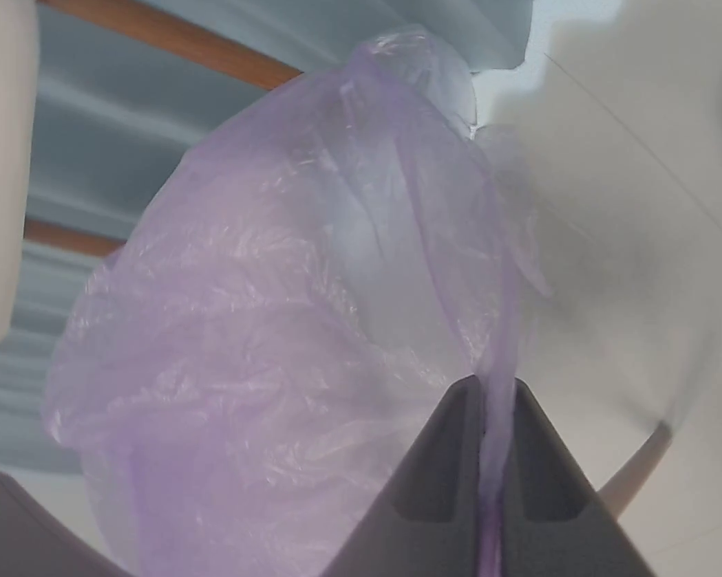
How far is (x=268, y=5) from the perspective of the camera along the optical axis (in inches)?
14.03

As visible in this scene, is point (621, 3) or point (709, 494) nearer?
point (709, 494)

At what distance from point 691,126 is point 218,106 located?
2.189 feet

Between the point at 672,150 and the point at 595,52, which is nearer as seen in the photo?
the point at 672,150

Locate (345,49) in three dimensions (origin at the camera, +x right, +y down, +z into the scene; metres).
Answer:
(-0.040, -0.318, 0.427)

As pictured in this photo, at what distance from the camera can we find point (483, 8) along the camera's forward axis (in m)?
0.393

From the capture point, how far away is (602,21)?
0.394 metres

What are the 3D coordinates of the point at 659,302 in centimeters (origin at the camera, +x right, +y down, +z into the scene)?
(36.5, 3.9, 35.0)

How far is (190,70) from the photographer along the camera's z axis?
420mm

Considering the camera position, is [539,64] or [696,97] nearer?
[696,97]

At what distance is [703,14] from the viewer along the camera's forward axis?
25.4 cm

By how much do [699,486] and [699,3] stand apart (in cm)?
71.2

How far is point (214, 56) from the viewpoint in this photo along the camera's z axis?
0.673 feet

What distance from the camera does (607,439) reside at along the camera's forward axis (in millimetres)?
397

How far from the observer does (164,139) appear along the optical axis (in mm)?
458

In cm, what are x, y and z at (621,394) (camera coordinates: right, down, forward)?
(32.2, 16.0, 38.8)

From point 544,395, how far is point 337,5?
61.9cm

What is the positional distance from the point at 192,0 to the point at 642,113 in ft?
2.022

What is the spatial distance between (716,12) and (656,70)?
14.9 centimetres

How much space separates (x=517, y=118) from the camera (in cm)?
54.0

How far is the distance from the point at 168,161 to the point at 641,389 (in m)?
0.701
